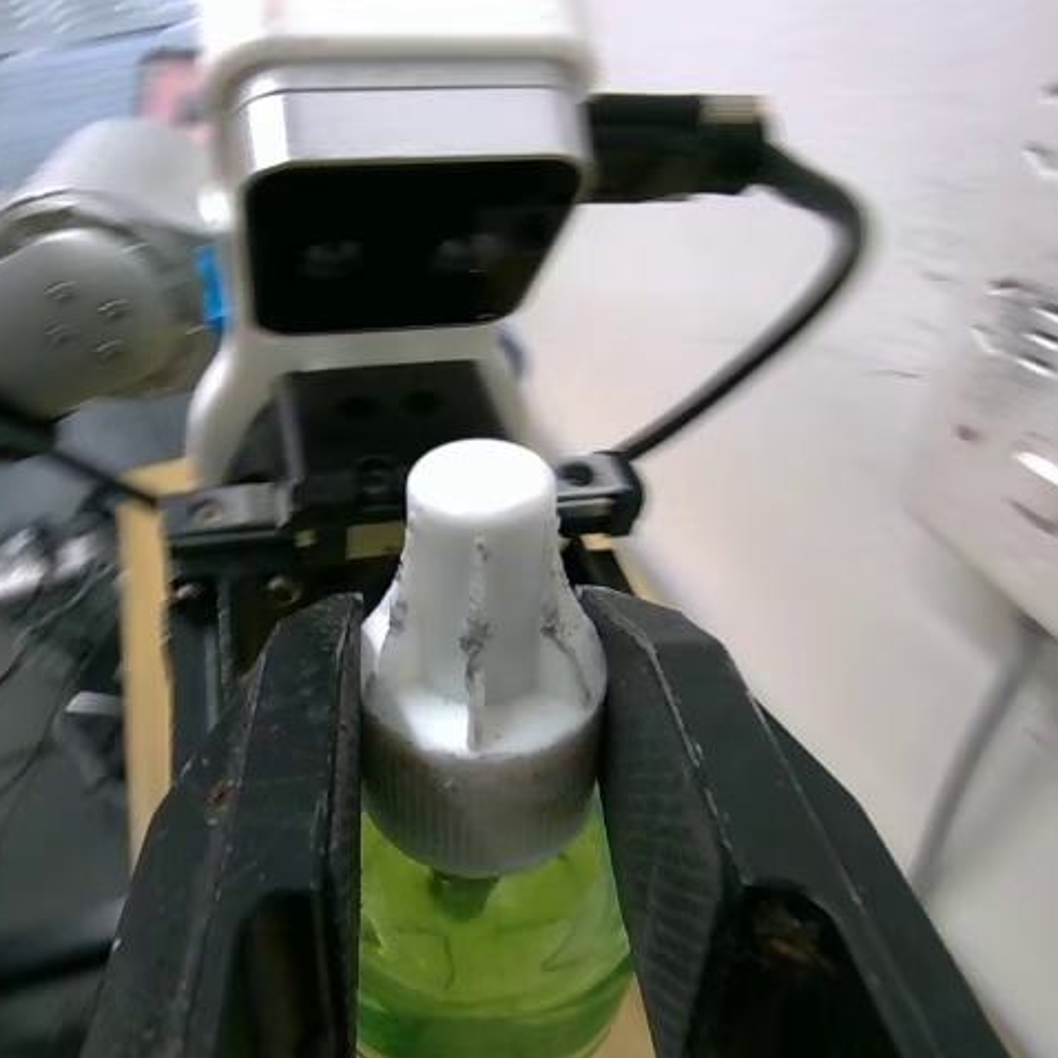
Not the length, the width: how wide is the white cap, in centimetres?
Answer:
2 centimetres
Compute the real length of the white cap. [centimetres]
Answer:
4 centimetres
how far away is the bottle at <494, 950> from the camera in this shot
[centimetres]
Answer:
10 centimetres
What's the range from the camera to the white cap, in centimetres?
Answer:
8 centimetres
